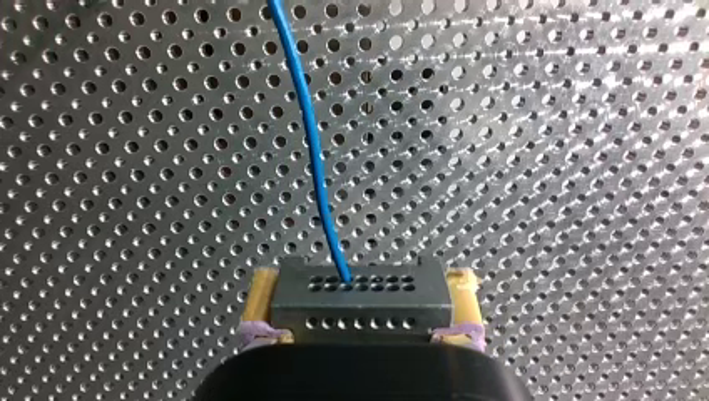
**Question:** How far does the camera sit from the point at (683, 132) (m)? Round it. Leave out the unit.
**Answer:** 0.34

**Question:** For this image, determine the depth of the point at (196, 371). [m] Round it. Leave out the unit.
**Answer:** 0.41

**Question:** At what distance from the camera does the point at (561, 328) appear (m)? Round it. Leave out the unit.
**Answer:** 0.40

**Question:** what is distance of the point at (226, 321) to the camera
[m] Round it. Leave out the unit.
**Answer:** 0.40

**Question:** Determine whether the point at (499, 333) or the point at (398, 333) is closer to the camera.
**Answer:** point at (398, 333)

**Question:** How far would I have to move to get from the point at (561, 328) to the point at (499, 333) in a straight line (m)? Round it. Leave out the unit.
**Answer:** 0.05

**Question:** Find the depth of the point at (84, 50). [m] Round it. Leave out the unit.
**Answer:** 0.32

